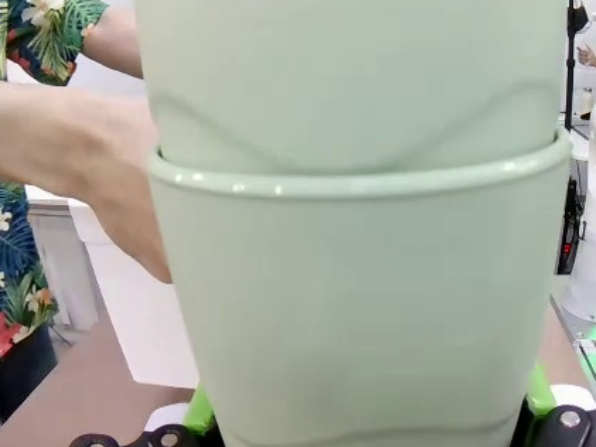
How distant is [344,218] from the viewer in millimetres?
65

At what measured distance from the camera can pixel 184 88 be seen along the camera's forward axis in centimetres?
6.8

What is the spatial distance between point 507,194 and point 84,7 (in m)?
0.718

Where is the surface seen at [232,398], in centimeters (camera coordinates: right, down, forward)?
(-1.2, 3.1, 8.8)

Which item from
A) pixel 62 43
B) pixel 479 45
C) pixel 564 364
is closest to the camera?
pixel 479 45

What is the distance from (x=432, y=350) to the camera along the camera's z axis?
74 mm

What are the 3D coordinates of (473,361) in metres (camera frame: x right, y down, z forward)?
(0.028, 0.022, 0.077)

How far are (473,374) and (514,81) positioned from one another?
0.046 meters

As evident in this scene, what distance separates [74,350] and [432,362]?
60.9cm

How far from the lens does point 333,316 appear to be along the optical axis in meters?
0.071

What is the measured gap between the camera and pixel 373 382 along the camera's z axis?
7.6 cm

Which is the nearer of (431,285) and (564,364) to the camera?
(431,285)

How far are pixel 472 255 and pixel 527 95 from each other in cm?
2.3

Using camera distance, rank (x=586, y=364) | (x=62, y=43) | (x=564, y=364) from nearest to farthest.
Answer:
(x=564, y=364), (x=62, y=43), (x=586, y=364)

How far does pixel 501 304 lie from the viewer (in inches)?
2.92

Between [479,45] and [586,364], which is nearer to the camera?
[479,45]

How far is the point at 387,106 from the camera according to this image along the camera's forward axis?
6.1 centimetres

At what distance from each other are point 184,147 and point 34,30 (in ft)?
2.260

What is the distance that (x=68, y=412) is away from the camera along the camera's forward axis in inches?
18.85

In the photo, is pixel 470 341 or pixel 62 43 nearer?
pixel 470 341

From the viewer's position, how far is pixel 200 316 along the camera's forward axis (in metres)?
0.084

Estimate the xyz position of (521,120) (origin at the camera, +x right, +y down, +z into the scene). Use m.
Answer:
(0.030, -0.014, 0.064)
